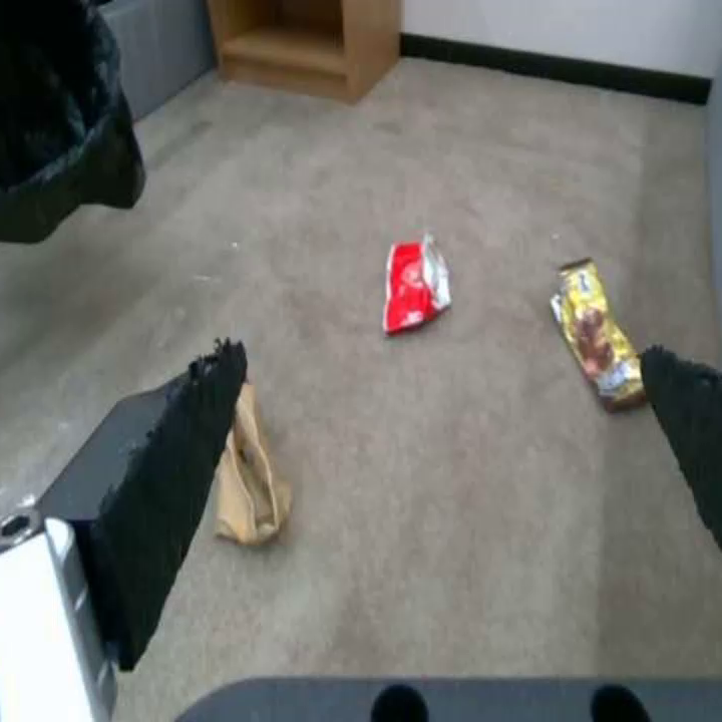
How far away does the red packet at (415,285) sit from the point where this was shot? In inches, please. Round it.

~29 inches

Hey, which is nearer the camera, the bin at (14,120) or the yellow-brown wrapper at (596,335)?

the bin

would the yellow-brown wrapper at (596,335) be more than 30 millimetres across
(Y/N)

Y

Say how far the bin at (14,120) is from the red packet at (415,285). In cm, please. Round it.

~51 centimetres

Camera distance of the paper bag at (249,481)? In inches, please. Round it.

~20 inches

